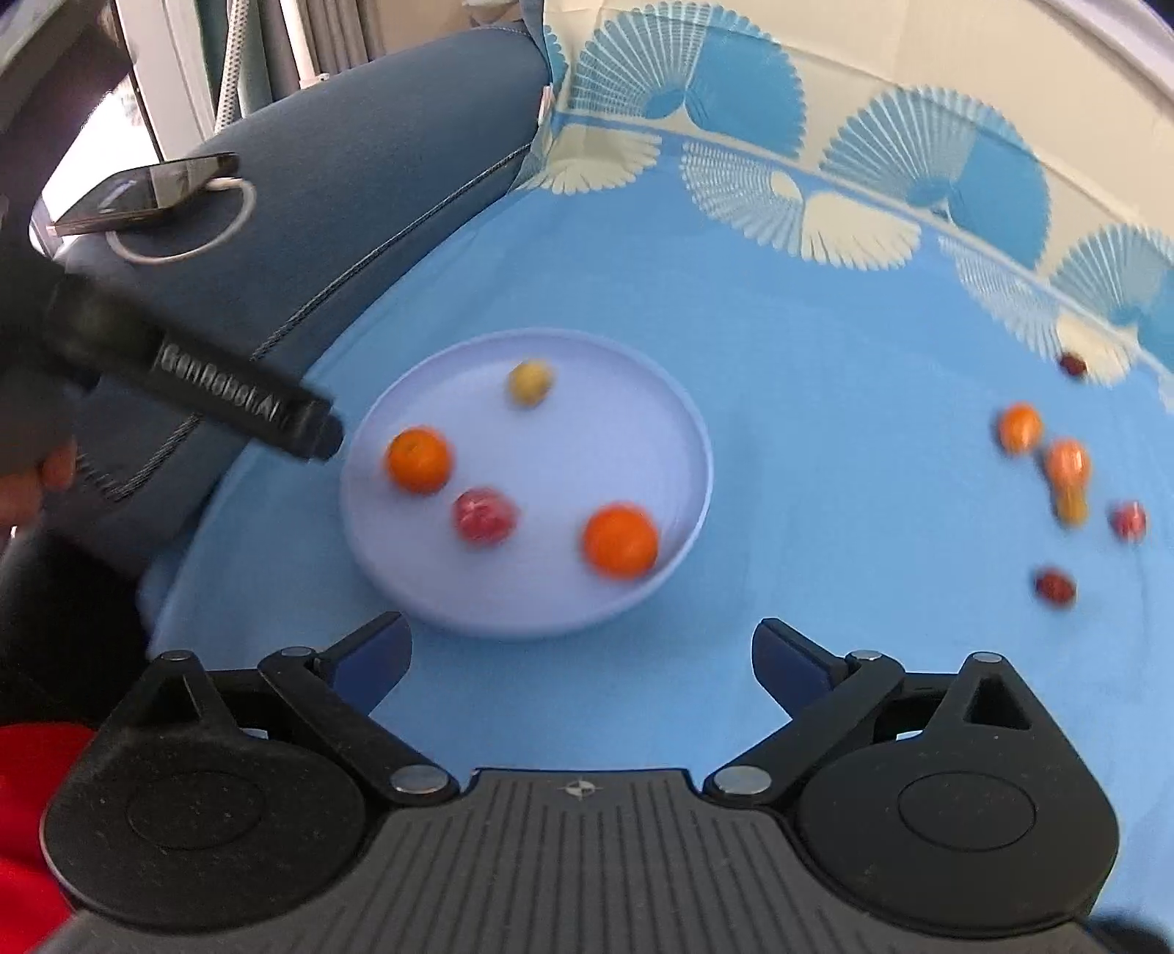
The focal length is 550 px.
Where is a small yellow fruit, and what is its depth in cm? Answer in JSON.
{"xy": [530, 382], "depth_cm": 32.6}
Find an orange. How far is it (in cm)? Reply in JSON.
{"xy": [419, 459], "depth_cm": 28.4}
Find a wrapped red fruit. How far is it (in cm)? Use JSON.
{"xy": [483, 514], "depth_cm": 26.9}
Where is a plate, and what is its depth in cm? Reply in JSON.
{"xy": [646, 412], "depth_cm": 32.2}
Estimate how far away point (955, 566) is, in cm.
27.3
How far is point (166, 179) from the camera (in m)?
0.239
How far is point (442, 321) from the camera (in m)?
0.381
